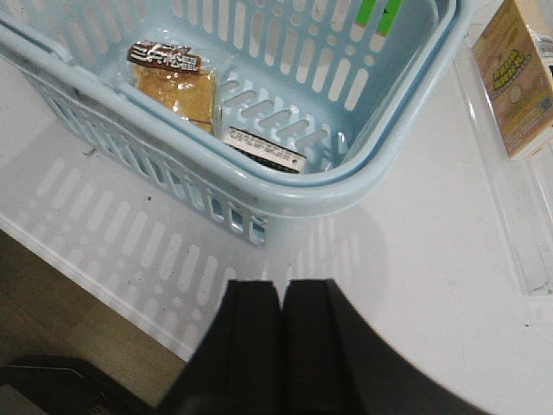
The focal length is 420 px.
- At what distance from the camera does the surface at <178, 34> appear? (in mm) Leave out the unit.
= 475
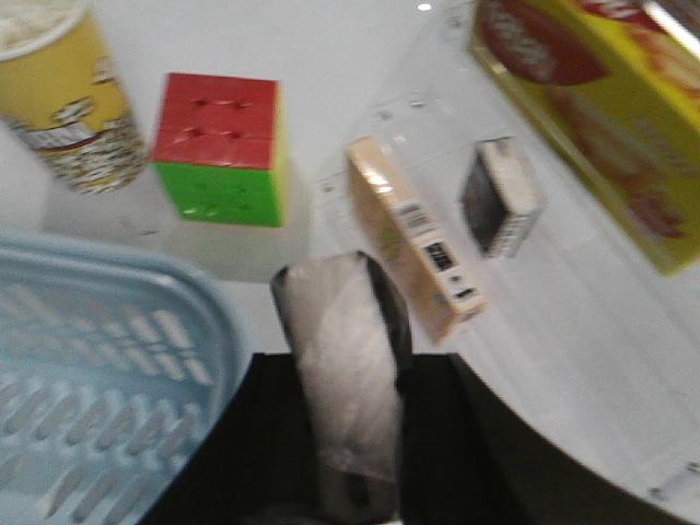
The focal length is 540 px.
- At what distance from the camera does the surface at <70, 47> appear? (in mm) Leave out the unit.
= 336
